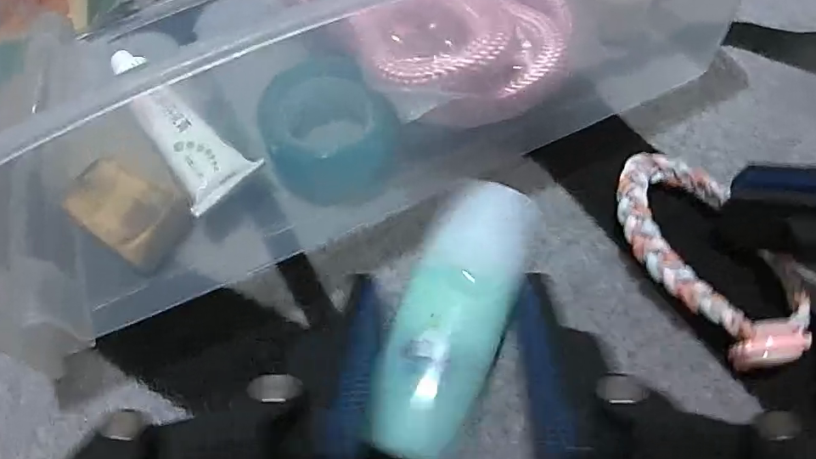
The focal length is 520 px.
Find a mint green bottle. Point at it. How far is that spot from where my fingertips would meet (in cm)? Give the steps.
Where the fingertips would meet: at (449, 295), depth ≈ 13.1 cm
Mint green bottle: at (451, 324), depth ≈ 10.6 cm
Ahead = object depth - fingertip depth = 10.6 - 13.1 = -2.5 cm
Right of the fingertips ≈ 0.0 cm
Down from the fingertips ≈ 0.0 cm
Distance = √(ahead² + right² + down²) = √((-2.5)² + 0.0² + 0.0²) = 2.5 cm
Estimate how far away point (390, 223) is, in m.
0.141
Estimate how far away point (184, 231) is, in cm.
10.1
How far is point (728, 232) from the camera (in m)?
0.133
